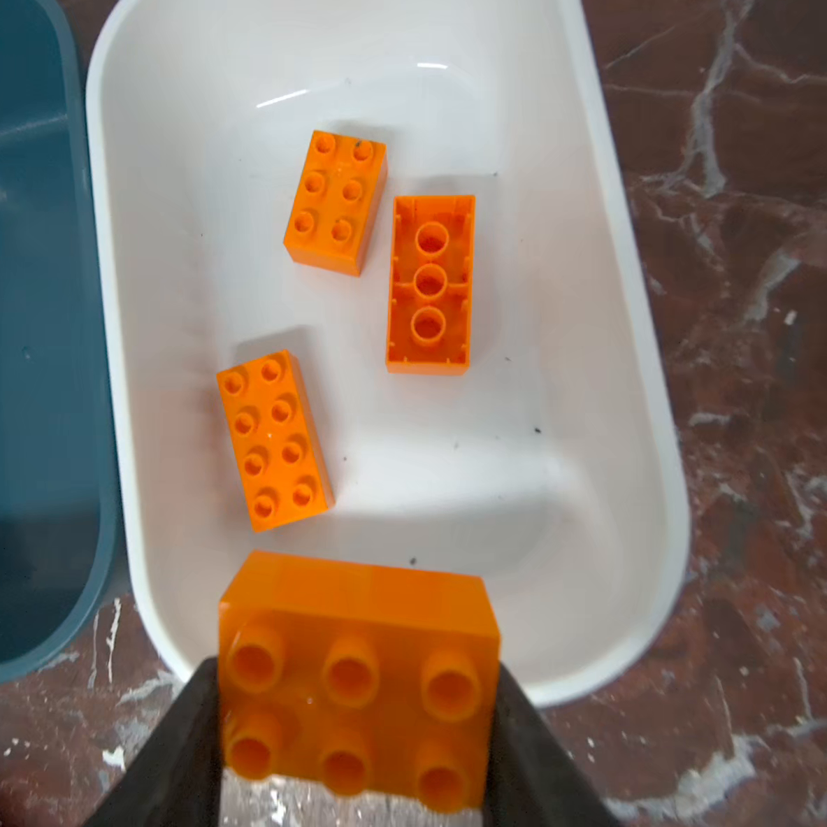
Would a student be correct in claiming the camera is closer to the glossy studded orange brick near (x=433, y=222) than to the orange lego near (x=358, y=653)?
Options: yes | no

no

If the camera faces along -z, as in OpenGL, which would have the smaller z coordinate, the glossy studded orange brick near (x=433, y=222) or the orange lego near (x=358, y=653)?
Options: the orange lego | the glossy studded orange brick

the glossy studded orange brick

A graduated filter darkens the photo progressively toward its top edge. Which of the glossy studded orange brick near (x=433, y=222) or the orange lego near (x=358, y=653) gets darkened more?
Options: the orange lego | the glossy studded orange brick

the glossy studded orange brick

